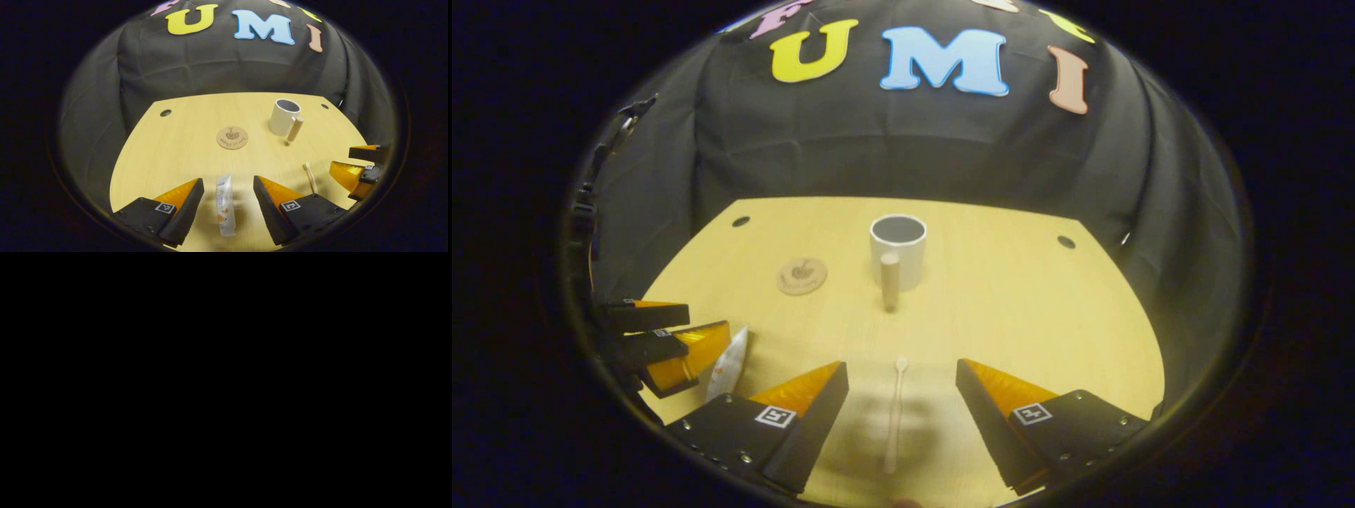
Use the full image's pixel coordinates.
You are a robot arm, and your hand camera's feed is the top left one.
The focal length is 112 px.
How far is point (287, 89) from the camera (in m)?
0.664
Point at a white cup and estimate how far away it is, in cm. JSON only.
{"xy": [284, 117], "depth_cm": 28.8}
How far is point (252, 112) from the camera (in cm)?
43.0
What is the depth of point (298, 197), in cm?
7.2
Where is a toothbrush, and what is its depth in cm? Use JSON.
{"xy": [310, 176], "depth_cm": 21.7}
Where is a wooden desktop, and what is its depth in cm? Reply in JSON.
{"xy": [182, 154], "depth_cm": 29.6}
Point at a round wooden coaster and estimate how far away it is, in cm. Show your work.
Position in the image: (232, 137)
Endpoints: (216, 137), (248, 137)
Span in the image = 248 - 216 = 32 px
Physical span ~ 9.4 cm
Distance = focal length * physical span / span in the image = 112 * 9.4 / 32 = 32.9 cm
